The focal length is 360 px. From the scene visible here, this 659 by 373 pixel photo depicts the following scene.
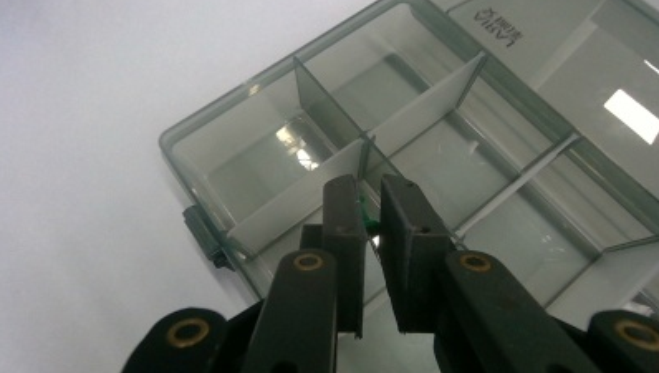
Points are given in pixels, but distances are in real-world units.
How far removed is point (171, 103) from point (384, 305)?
0.486ft

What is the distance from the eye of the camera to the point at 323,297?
0.06 m

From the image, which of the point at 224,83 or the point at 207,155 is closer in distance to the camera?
the point at 207,155

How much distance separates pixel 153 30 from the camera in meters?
0.21

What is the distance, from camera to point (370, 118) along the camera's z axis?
186mm

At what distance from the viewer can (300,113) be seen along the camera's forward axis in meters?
0.18

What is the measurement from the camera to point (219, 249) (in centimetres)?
13.2

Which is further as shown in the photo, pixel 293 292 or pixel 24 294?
pixel 24 294

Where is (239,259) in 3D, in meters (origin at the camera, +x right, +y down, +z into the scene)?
(-0.032, 0.026, 0.130)

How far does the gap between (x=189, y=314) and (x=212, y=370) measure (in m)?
0.01

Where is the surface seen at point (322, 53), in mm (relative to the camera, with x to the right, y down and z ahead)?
(-3, -59, 161)

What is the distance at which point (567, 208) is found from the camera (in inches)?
6.56

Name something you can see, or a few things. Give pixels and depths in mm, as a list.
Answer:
- white dividers (293, 198): 135 mm

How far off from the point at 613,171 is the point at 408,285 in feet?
0.35

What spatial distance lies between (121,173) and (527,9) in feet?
0.79

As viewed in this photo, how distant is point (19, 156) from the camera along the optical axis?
181 millimetres

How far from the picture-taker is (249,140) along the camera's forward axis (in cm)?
17.7

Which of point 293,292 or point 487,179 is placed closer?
point 293,292
